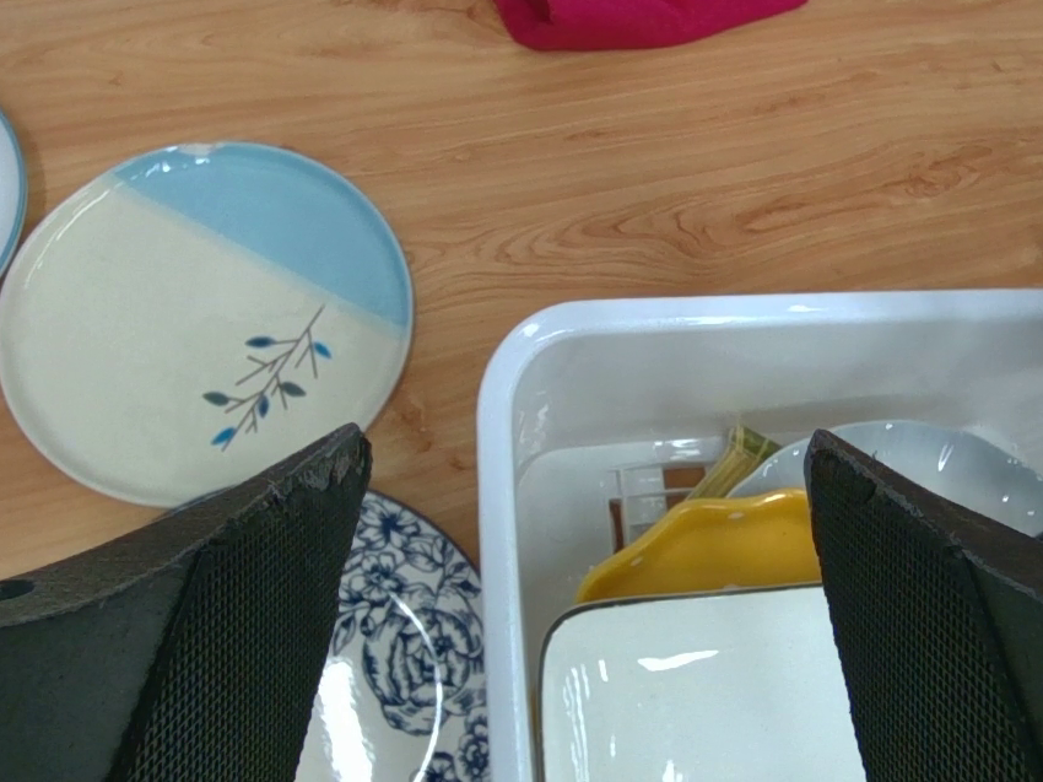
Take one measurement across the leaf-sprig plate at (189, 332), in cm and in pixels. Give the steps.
True size: about 21.0 cm
Edge pixels: (5, 397), (393, 232)
Size in the image = sqrt((393 - 5)^2 + (397 - 232)^2) = 422 px
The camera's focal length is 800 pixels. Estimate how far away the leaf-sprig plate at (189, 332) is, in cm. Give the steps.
Depth = focal length * true size / size in the image = 800 * 21.0 / 422 = 39.8 cm
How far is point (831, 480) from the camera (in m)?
0.132
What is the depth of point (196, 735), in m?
0.086
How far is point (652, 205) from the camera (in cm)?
50.5
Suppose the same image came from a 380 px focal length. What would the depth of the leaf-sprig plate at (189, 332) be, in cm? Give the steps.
Depth = focal length * true size / size in the image = 380 * 21.0 / 422 = 18.9 cm
